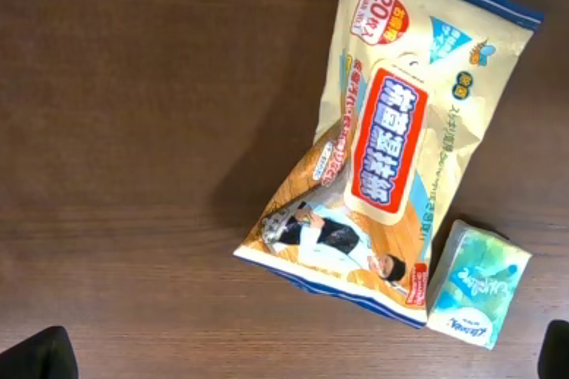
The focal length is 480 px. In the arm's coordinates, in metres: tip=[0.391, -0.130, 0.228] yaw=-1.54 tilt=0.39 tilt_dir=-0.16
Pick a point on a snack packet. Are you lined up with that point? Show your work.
Snack packet: at (432, 37)
Where the gripper would land: (284, 215)
Gap right in the image: about 0.093 m
Gap up in the image: about 0.111 m
Image right, in the arm's axes = (cos(yaw), sin(yaw)) = (cos(-1.54), sin(-1.54)) = (0.031, -1.000)
Image up, in the arm's axes = (-sin(yaw), cos(yaw)) = (1.000, 0.031)
Move = gap right * image right + gap up * image up = 0.093 * (0.031, -1.000) + 0.111 * (1.000, 0.031) = (0.114, -0.090) m
New position = tip + move = (0.391, -0.130) + (0.114, -0.090) = (0.505, -0.220) m
Distance to move = sqrt(0.114^2 + (-0.090)^2) = 0.145 m
Lined up (within 0.02 m)? 0.145 >= 0.02, so no
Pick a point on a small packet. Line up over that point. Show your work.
Small packet: at (480, 268)
Where the gripper would land: (284, 215)
Gap right in the image: about 0.132 m
Gap up in the image: about -0.038 m
Image right, in the arm's axes = (cos(yaw), sin(yaw)) = (cos(-1.54), sin(-1.54)) = (0.031, -1.000)
Image up, in the arm's axes = (-sin(yaw), cos(yaw)) = (1.000, 0.031)
Move = gap right * image right + gap up * image up = 0.132 * (0.031, -1.000) + (-0.038) * (1.000, 0.031) = (-0.034, -0.133) m
New position = tip + move = (0.391, -0.130) + (-0.034, -0.133) = (0.357, -0.263) m
Distance to move = sqrt((-0.034)^2 + (-0.133)^2) = 0.137 m
Lined up already (within 0.02 m)? 0.137 >= 0.02, so no
